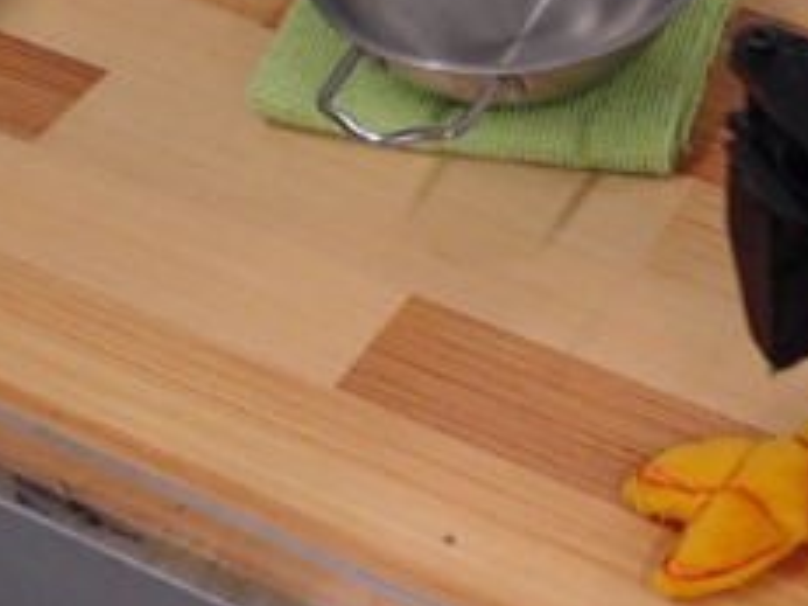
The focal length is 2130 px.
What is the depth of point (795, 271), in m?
0.401
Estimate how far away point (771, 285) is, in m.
0.398
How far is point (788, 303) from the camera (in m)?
0.407
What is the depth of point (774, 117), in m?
0.388
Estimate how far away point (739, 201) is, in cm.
39.1
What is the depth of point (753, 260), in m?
0.398
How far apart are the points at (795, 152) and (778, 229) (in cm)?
1.5
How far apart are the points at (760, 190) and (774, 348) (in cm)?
4.3
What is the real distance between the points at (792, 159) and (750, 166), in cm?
0.8
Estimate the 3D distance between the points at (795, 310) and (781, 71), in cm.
5.3
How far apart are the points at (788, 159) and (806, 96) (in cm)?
1.4
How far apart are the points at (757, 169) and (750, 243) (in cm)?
1.7
